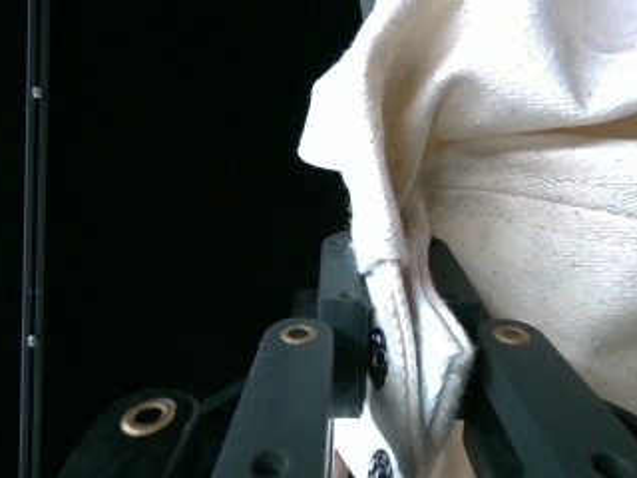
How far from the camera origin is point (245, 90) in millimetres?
1191

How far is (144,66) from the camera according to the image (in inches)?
42.33

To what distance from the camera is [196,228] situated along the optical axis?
114.9 centimetres

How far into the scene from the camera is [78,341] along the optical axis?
41.03 inches

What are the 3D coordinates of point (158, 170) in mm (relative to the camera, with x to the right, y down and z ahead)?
(-398, -172, 1103)

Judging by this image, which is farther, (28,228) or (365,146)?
(28,228)

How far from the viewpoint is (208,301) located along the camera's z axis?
3.832 ft

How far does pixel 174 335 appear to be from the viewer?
1140 mm

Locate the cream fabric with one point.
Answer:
(608,200)

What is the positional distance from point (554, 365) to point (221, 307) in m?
1.16

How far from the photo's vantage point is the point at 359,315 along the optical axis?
8.4 centimetres

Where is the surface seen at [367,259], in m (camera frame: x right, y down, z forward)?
(0.010, 0.004, 0.084)

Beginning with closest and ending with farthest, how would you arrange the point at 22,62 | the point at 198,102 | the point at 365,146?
the point at 365,146, the point at 22,62, the point at 198,102

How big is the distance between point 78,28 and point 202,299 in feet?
2.28

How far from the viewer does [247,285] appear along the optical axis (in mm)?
1206

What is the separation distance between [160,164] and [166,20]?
359mm

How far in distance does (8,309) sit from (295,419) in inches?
44.98

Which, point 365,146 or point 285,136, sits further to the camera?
point 285,136
